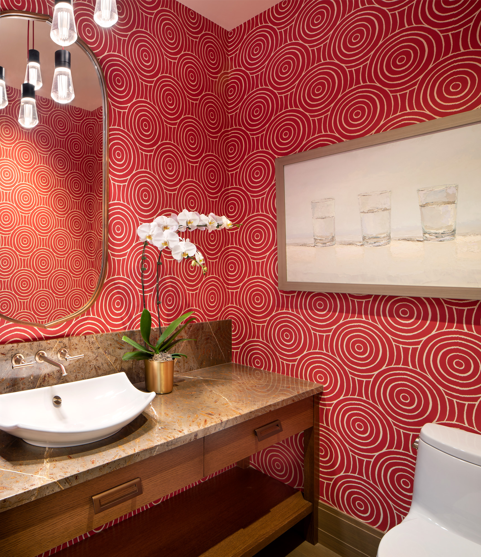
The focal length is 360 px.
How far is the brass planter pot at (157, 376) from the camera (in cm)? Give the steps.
Edges: (159, 361), (159, 393)
True size ~ 13.9 cm
Apparent size = 393 - 361 = 32 px
Distance = focal length * true size / apparent size = 360 * 13.9 / 32 = 156.4 cm
